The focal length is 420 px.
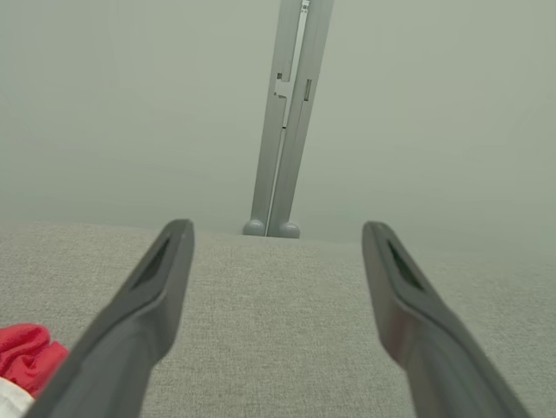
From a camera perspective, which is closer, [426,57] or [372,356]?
[372,356]

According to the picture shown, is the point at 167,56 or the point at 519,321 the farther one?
the point at 167,56

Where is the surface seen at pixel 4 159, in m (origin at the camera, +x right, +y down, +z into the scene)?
(-0.448, -0.082, 0.673)

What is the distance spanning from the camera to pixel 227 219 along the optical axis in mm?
775

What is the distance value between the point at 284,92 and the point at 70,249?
43.5cm

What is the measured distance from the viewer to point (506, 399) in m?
0.063

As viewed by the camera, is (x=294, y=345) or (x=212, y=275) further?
(x=212, y=275)

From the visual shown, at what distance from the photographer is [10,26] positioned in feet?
1.950

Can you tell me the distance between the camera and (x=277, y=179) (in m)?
0.755

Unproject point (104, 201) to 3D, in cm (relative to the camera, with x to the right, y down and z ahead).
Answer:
(-30.3, -1.3, 72.8)

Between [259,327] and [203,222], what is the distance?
1.555 feet

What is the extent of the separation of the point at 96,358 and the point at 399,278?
58 mm

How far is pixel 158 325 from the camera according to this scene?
0.078 metres

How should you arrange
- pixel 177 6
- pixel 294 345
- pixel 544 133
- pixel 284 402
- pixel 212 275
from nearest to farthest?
pixel 284 402 < pixel 294 345 < pixel 212 275 < pixel 177 6 < pixel 544 133

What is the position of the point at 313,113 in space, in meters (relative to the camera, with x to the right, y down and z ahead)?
(0.059, -0.161, 0.713)

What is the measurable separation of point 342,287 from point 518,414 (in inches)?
13.04

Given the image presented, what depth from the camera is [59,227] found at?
424 millimetres

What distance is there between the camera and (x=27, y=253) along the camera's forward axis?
14.31 inches

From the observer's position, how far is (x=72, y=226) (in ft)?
1.404

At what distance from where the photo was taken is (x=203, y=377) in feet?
0.871

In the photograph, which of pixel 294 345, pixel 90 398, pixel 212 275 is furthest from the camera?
pixel 212 275

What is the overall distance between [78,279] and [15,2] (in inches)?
18.88

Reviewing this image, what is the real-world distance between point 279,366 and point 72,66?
1.864ft
